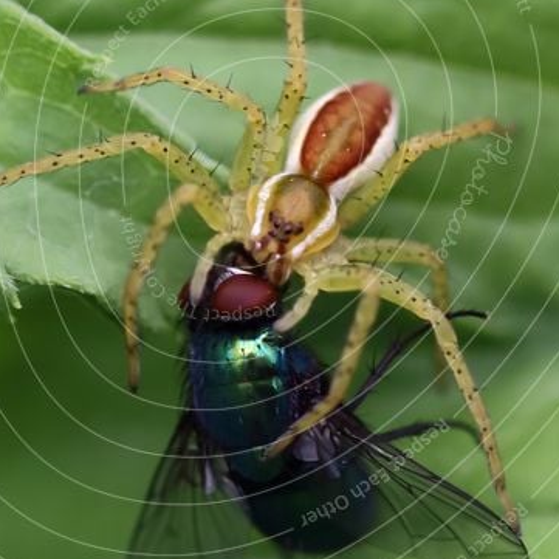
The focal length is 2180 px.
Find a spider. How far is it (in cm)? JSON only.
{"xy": [293, 209], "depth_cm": 6.3}
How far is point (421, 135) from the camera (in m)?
0.063
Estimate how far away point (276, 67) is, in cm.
6.4
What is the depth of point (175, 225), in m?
0.061
